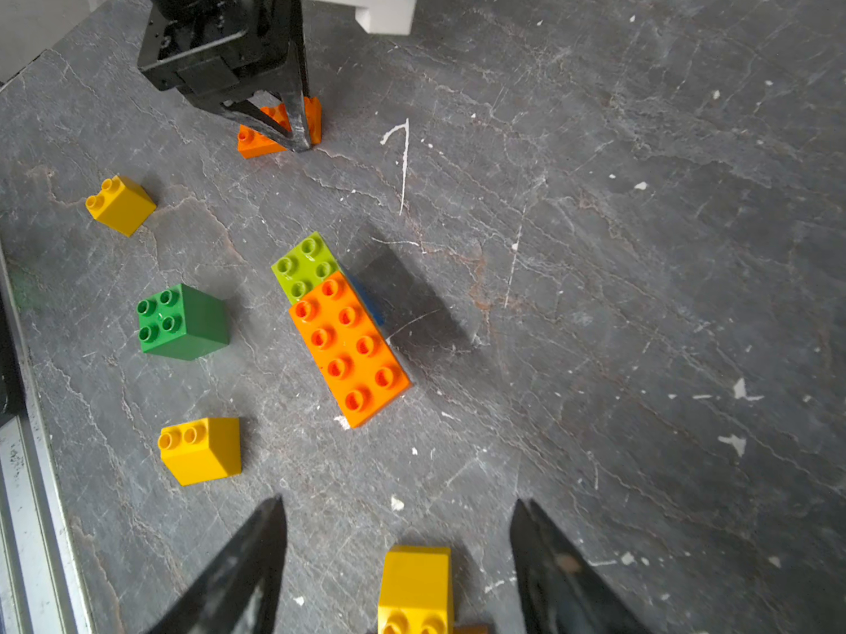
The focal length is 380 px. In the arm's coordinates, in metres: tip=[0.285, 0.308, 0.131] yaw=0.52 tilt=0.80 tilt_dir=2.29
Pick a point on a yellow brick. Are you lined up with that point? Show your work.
Yellow brick: at (415, 581)
Going straight down, the gripper lands at: (449, 471)
Gap right in the image: about -0.015 m
Gap up in the image: about -0.044 m
Image right, in the arm's axes = (cos(yaw), sin(yaw)) = (cos(0.52), sin(0.52)) = (0.868, 0.497)
Image up, in the arm's axes = (-sin(yaw), cos(yaw)) = (-0.497, 0.868)
Move = gap right * image right + gap up * image up = -0.015 * (0.868, 0.497) + (-0.044) * (-0.497, 0.868) = (0.009, -0.046) m
New position = tip + move = (0.285, 0.308) + (0.009, -0.046) = (0.294, 0.262) m
Distance to move = sqrt(0.009^2 + (-0.046)^2) = 0.047 m
Lined up (within 0.02 m)? 0.047 >= 0.02, so no
